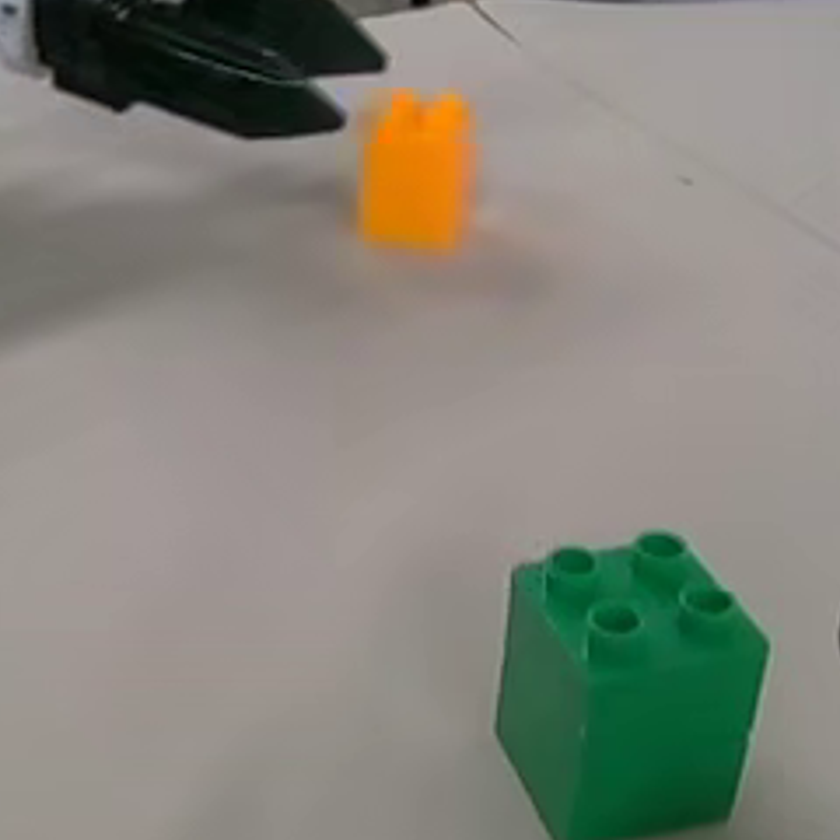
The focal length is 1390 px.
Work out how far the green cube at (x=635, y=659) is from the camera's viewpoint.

21.3 cm, roughly.

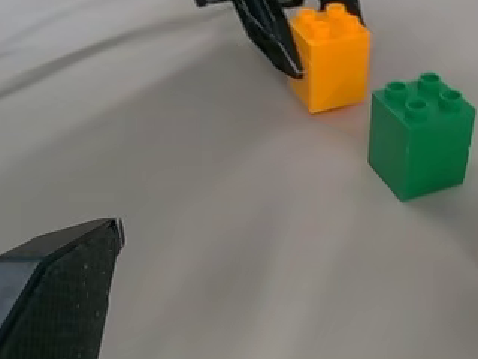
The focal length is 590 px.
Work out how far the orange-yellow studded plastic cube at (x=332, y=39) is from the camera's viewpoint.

27.9 cm, roughly.

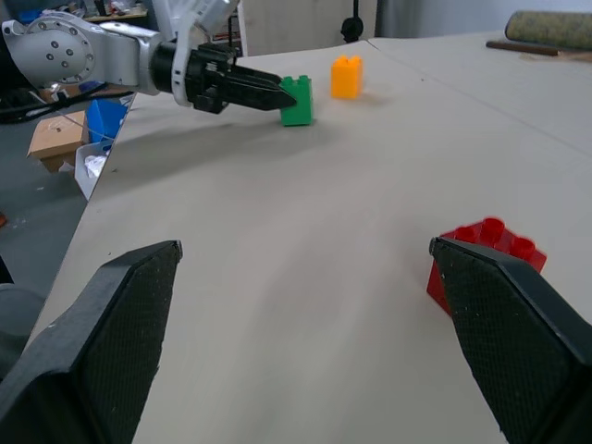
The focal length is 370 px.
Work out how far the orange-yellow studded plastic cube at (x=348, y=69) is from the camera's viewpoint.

42.0 cm, roughly.

